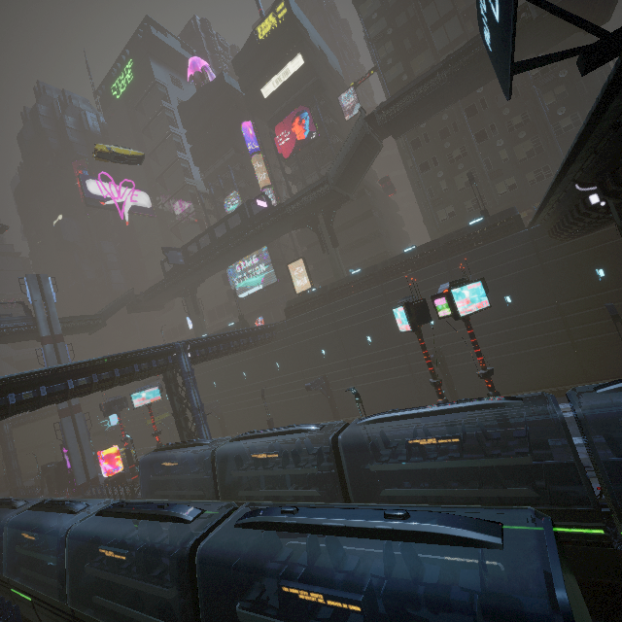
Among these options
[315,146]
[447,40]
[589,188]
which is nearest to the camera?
[589,188]

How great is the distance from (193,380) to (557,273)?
1151 inches

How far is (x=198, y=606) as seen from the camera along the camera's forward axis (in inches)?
319

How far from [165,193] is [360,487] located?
72528 mm

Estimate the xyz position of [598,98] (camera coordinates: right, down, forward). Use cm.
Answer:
(613, -453, 664)

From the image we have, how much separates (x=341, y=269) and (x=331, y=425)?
17090 millimetres

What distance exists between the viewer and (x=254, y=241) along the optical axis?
40125 millimetres

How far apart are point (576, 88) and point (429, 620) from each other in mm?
42730

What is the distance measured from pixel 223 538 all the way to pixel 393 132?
3485 centimetres

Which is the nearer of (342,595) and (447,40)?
(342,595)

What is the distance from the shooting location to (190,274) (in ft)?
148

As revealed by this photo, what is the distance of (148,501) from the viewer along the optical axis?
21000mm

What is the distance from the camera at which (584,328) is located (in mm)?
22156

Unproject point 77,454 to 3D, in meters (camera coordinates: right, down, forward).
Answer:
(-27.60, 16.93, 36.72)

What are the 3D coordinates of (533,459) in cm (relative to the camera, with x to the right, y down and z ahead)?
(715, 477, 1001)

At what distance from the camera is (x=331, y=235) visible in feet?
118

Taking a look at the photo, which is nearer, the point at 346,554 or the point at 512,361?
the point at 346,554

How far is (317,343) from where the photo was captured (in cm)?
3375

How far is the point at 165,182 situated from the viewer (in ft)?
225

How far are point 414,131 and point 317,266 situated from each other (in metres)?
20.9

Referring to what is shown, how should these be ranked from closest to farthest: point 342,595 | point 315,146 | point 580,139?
1. point 342,595
2. point 580,139
3. point 315,146

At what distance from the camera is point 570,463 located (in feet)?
36.3

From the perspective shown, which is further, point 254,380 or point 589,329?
point 254,380
